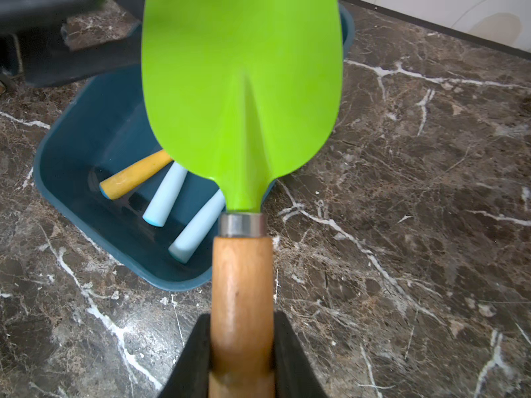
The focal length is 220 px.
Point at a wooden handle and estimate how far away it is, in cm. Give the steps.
Location: (242, 321)
Edge pixels: (210, 317), (273, 317)
Apparent span = 273 - 210 = 63 px
Physical span ≈ 2.0 cm
Depth = focal length * physical span / apparent span = 220 * 2.0 / 63 = 7.0 cm
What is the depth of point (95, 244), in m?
0.29
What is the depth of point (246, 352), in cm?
6.5
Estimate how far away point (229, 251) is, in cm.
7.3
